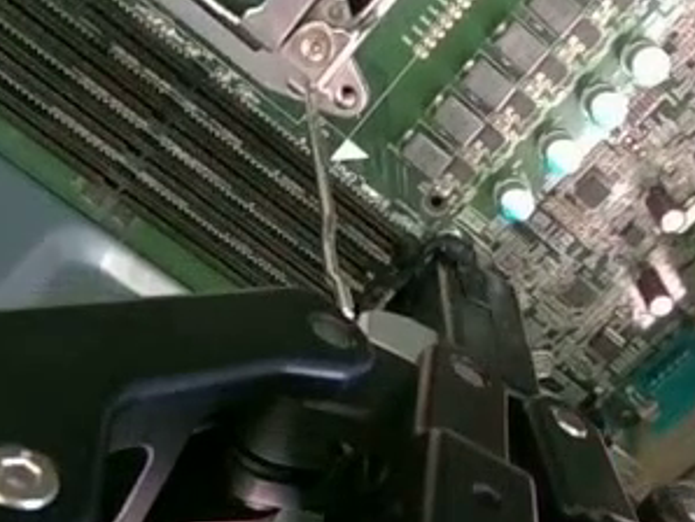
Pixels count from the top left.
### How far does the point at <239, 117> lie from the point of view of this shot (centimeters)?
approx. 22 centimeters

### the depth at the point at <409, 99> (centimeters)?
approx. 21 centimeters

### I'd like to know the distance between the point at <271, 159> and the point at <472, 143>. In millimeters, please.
approx. 47 millimeters

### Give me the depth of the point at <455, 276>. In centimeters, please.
approx. 16 centimeters

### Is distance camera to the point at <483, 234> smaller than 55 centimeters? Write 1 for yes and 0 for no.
1

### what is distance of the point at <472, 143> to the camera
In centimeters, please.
approx. 22 centimeters

